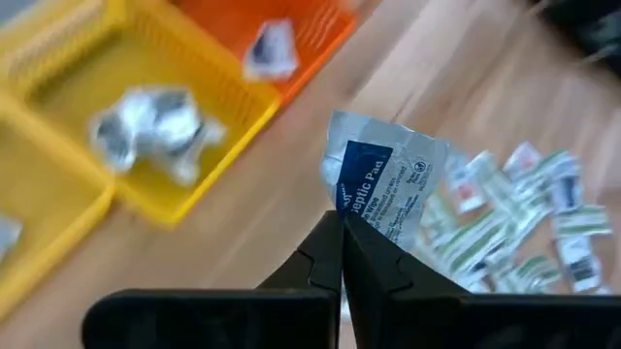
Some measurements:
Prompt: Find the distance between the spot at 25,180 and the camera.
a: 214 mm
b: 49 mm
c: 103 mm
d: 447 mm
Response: a

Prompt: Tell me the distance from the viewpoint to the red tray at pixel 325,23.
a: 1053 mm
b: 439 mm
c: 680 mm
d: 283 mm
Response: d

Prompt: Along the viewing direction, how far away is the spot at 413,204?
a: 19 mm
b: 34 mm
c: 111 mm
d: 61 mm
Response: c

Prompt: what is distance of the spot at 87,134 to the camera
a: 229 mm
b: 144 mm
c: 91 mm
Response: a

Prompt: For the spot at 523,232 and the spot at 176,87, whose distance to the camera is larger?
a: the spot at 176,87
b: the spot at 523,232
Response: b

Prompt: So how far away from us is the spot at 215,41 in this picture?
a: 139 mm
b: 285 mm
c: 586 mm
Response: b

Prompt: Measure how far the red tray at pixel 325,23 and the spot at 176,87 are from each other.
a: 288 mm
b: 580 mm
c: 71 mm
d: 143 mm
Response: d

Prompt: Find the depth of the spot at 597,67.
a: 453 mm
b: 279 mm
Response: a

